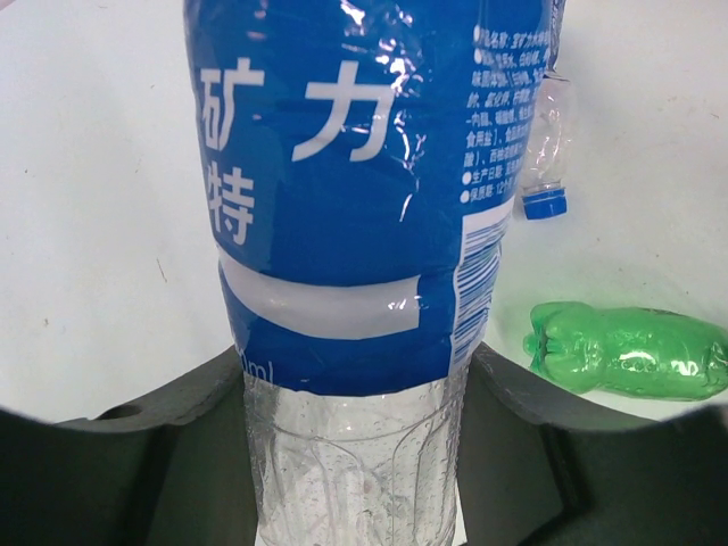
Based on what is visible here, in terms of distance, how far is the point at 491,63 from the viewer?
0.067m

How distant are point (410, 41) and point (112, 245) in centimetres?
46.3

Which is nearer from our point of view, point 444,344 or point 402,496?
point 444,344

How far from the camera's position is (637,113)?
0.349 metres

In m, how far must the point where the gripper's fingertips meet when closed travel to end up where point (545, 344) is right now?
0.191

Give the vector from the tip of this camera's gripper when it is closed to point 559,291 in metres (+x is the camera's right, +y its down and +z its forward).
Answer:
(0.151, -0.006, 0.196)

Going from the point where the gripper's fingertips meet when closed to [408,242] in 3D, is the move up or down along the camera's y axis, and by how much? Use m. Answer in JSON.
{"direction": "up", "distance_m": 0.023}

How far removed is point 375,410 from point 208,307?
1.170 ft

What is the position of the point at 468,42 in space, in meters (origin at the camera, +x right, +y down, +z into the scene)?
(0.015, -0.034, 0.064)

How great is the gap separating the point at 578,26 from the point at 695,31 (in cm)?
8.6

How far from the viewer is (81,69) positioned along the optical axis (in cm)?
48.1

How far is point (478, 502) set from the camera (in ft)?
0.328

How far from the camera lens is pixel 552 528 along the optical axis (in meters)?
0.066

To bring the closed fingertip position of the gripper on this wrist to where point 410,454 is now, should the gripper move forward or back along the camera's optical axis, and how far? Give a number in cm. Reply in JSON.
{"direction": "back", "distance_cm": 5.2}

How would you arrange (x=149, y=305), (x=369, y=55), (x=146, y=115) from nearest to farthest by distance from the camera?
1. (x=369, y=55)
2. (x=149, y=305)
3. (x=146, y=115)

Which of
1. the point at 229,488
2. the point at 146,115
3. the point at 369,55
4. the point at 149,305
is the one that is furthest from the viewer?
the point at 146,115

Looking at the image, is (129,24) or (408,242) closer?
(408,242)

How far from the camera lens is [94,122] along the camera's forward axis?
469mm

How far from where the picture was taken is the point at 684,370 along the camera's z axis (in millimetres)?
271

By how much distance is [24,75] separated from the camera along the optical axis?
49.8cm

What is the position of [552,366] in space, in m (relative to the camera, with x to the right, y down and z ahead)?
(0.120, 0.059, 0.288)

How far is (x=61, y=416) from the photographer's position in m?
0.430

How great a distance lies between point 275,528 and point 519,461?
6.9cm

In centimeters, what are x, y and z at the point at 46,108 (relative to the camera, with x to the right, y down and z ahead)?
(-35.5, -18.5, 48.6)

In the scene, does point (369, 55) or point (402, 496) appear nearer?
point (369, 55)

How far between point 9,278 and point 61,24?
11.36 inches

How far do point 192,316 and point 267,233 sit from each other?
377mm
